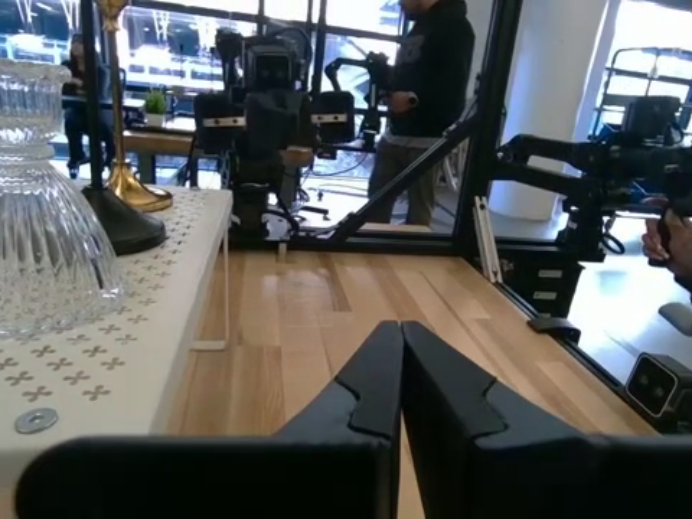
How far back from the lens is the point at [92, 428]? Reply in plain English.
Seen from the camera, the point at [92, 428] lies at a depth of 13.3cm.
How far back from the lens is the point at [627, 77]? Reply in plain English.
Seen from the camera, the point at [627, 77] lies at a depth of 447.3cm.
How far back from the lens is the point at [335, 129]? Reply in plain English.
Seen from the camera, the point at [335, 129] lies at a depth of 61.6cm.
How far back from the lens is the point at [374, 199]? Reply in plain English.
Seen from the camera, the point at [374, 199] lies at a depth of 77.3cm.
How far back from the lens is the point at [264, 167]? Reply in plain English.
Seen from the camera, the point at [264, 167] lies at a depth of 73.4cm.
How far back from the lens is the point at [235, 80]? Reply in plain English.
Seen from the camera, the point at [235, 80] lies at a depth of 57.7cm.
